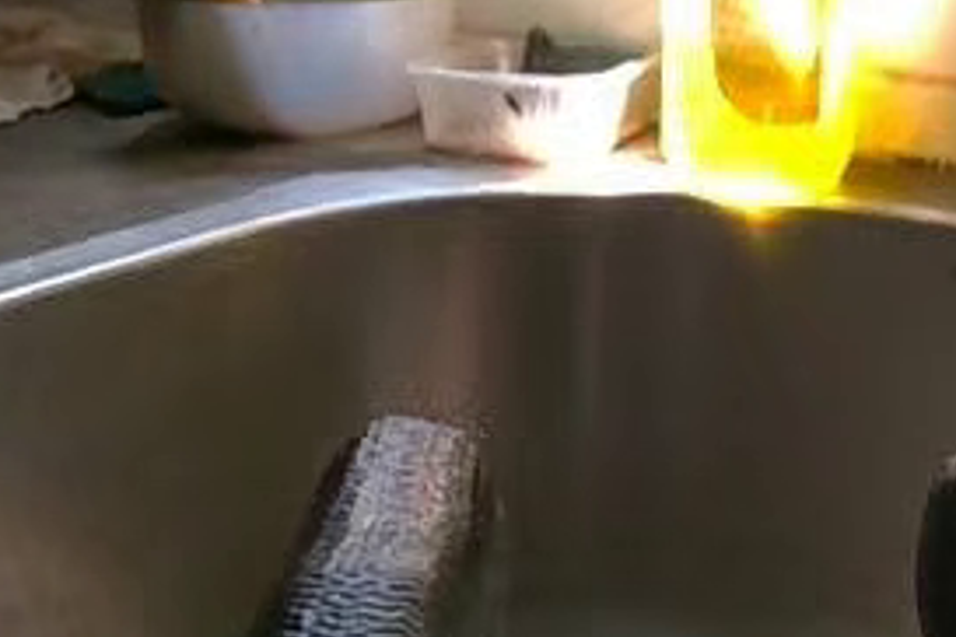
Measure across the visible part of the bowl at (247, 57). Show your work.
Real size ≈ 11.2 cm
Edge pixels: (145, 57), (432, 57)
Size in the image = 432 - 145 = 287 px
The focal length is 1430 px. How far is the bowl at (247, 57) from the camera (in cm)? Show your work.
Depth = focal length · real size / size in the image = 1430 · 11.2 / 287 = 55.8 cm
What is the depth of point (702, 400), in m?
0.506
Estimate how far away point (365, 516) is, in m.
0.080
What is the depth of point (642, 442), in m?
0.511
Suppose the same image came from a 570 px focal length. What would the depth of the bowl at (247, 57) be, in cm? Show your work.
Depth = focal length · real size / size in the image = 570 · 11.2 / 287 = 22.2 cm
